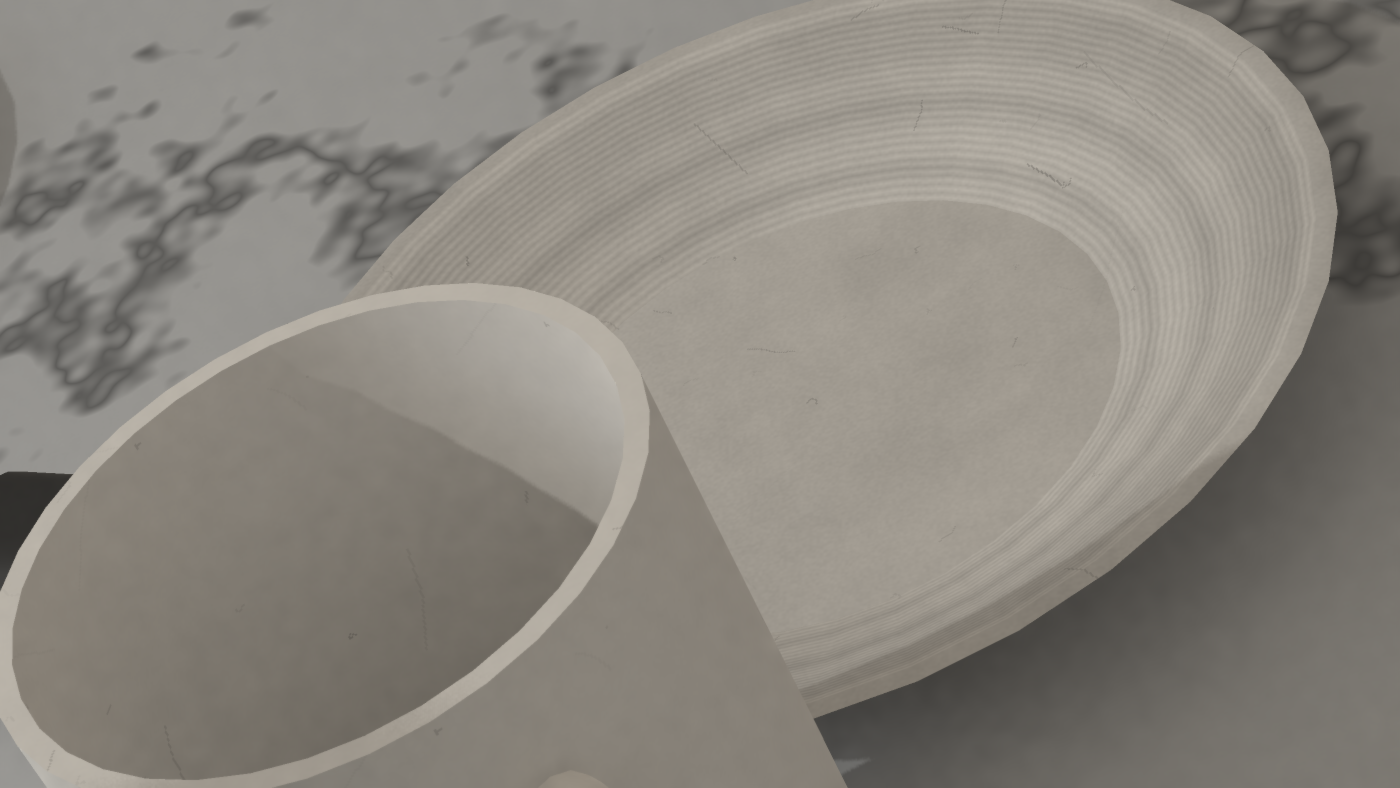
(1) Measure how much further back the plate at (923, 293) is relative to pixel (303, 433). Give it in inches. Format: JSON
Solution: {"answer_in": 5.0}
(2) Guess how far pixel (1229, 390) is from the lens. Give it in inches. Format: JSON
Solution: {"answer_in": 19.5}
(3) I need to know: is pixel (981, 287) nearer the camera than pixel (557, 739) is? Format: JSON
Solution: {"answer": false}
